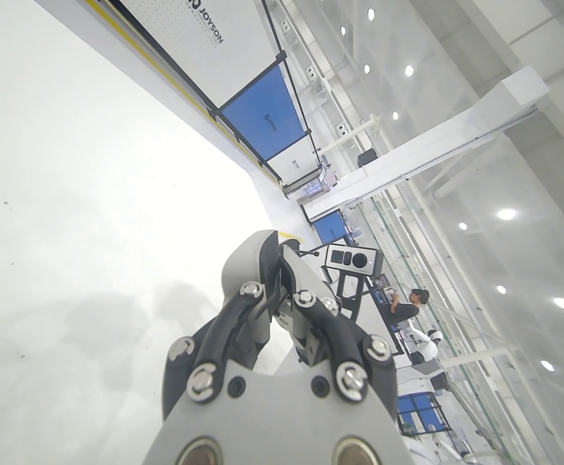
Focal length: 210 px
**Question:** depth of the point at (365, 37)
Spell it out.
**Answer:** three hundred ninety-two centimetres

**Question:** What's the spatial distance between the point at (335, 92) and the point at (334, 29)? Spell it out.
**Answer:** one hundred twenty-one centimetres

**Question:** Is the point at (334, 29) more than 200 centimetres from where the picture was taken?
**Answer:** yes

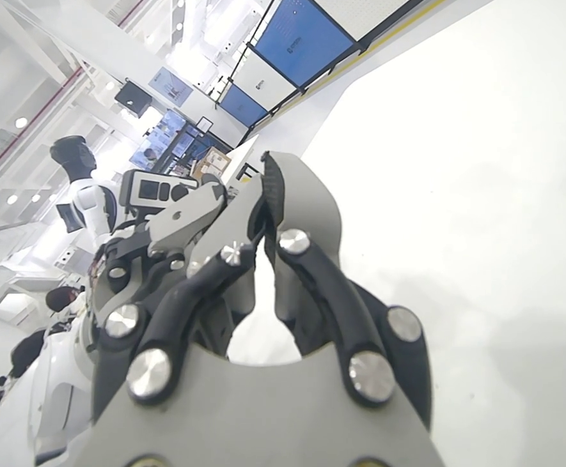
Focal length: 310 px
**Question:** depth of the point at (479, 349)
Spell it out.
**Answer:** nineteen centimetres

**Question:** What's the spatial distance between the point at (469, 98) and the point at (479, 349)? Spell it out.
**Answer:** twenty-five centimetres

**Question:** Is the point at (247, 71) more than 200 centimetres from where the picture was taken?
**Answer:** yes

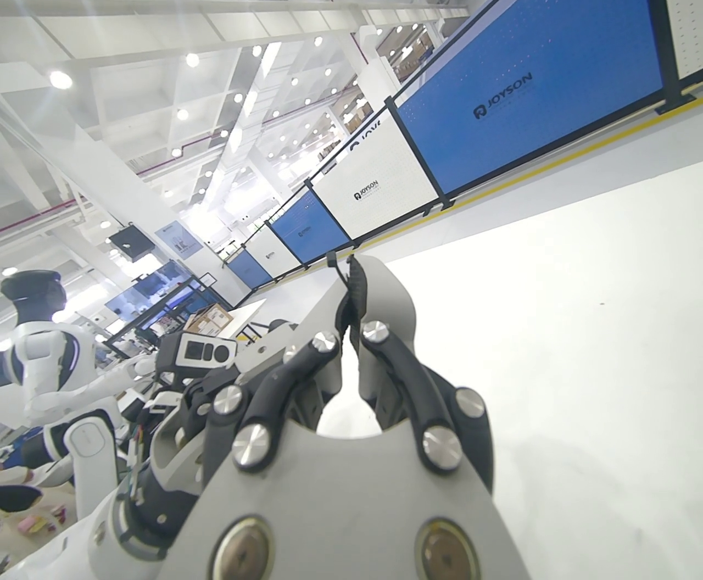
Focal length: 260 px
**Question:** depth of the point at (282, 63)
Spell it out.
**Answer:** six hundred fifty-three centimetres

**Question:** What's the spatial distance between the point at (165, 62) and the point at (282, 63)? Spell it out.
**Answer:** two hundred eighty-four centimetres

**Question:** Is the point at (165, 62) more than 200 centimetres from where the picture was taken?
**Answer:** yes

